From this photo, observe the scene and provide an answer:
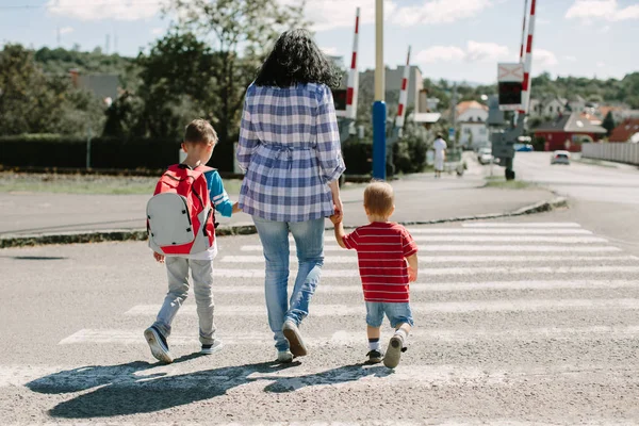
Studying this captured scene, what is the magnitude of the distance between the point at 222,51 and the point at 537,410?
34878 mm

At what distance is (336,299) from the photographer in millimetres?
6656

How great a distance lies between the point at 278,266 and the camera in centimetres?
475

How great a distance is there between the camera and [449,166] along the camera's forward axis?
132ft

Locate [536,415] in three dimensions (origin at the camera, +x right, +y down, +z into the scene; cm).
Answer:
(103, 97, 375)

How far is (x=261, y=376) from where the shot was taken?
445 cm

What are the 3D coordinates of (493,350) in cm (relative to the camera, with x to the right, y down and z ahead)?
(110, 87, 498)

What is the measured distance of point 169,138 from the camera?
122 feet

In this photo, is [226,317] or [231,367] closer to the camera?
[231,367]

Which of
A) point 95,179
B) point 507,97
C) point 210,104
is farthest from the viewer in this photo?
point 210,104

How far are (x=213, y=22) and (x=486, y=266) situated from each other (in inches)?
1218

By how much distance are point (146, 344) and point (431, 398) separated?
209 cm

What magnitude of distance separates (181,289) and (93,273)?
137 inches

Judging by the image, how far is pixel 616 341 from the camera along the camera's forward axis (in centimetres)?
521

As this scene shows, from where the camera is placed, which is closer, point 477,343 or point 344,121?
point 477,343

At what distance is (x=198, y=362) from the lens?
15.7 ft

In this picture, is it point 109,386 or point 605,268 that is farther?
point 605,268

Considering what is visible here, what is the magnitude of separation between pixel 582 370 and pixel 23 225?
949 cm

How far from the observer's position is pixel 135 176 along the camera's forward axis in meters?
29.8

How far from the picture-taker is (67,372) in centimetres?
456

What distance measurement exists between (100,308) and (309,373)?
100 inches

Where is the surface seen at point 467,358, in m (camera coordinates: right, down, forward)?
(0.90, 0.89, 4.81)

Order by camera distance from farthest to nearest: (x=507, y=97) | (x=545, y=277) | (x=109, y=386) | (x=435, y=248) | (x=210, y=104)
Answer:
1. (x=210, y=104)
2. (x=507, y=97)
3. (x=435, y=248)
4. (x=545, y=277)
5. (x=109, y=386)
